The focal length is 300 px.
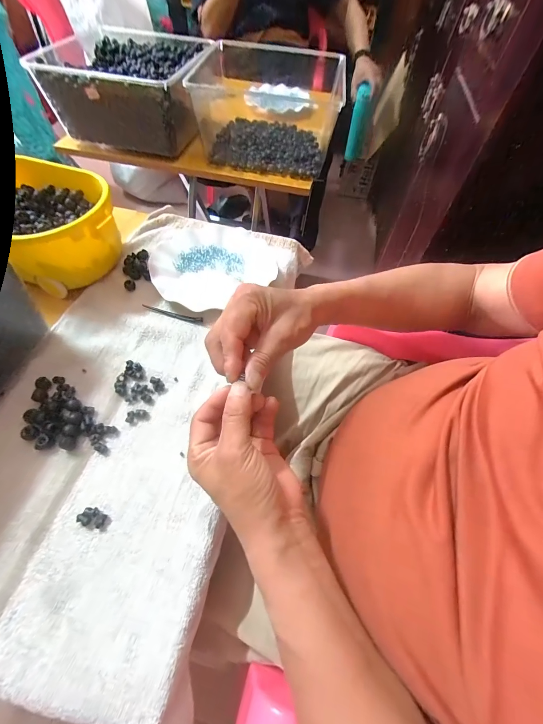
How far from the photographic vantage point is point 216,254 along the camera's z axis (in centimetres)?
48.7

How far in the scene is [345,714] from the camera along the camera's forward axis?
18.3cm

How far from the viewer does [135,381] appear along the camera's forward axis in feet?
1.193

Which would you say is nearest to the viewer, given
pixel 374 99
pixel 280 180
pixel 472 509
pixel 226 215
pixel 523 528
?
pixel 523 528

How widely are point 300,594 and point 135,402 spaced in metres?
0.257

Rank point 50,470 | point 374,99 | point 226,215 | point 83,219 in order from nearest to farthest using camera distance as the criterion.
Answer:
point 50,470 → point 83,219 → point 374,99 → point 226,215

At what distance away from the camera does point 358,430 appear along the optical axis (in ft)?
1.032

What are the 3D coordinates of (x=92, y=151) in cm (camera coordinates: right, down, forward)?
(-40.3, -47.5, 67.6)

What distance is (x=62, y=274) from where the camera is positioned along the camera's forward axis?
1.327 ft

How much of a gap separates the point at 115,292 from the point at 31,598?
353mm

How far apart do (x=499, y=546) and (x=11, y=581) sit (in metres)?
0.380

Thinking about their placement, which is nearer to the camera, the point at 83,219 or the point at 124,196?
the point at 83,219

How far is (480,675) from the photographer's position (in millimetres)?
166

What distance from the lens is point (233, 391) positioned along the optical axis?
0.254 m

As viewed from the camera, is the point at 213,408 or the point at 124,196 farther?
the point at 124,196

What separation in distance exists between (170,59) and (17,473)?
0.852 meters

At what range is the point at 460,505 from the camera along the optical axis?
0.665ft

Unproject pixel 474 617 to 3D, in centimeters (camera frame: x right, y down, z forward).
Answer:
(11.8, 14.8, 17.4)

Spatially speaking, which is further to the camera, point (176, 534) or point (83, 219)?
point (83, 219)

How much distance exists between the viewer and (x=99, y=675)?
9.19 inches

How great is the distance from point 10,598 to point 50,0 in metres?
1.972

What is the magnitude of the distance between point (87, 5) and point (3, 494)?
1.419 meters

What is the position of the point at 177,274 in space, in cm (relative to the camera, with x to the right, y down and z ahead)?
(-14.3, -13.4, 45.7)
